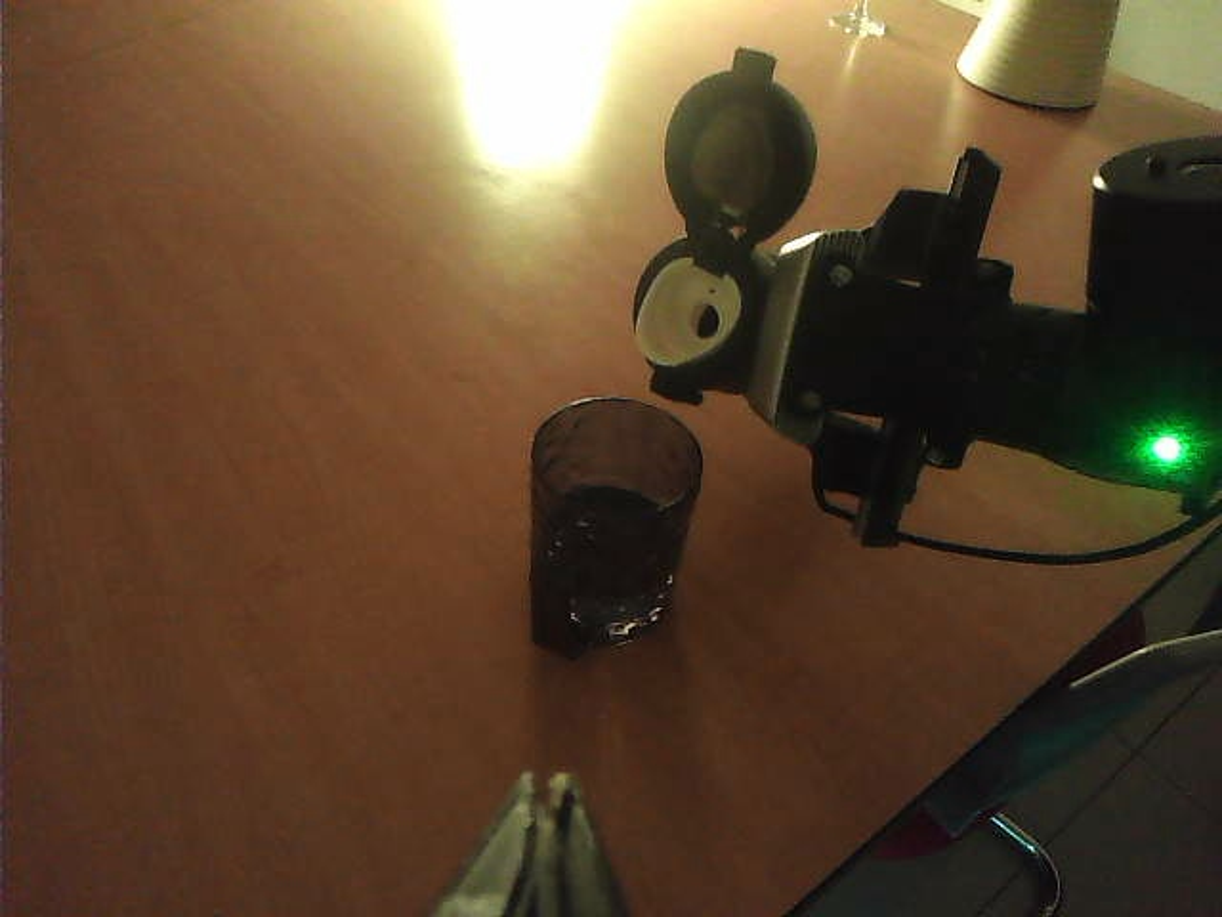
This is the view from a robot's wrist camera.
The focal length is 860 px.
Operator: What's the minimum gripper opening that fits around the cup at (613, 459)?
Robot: ~69 mm
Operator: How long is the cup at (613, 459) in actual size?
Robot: ~119 mm
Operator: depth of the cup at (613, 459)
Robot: ~431 mm
